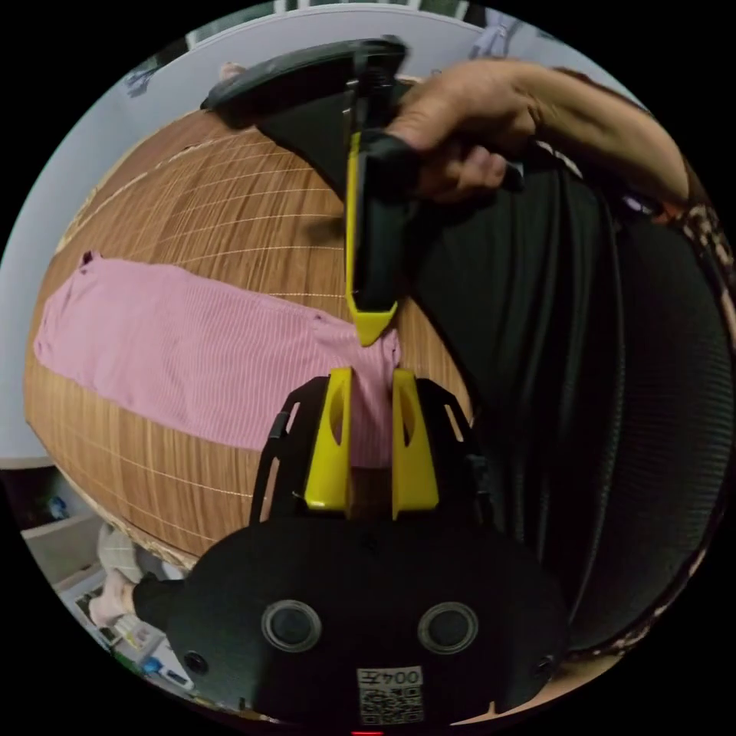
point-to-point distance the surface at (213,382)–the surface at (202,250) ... 241 millimeters
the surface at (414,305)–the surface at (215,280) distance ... 312 millimeters
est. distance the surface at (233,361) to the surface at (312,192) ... 326 millimeters
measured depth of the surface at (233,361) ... 250 millimeters
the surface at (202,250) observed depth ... 270 millimeters
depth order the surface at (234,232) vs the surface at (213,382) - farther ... the surface at (234,232)
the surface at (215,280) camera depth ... 267 millimeters
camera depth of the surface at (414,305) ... 306 millimeters
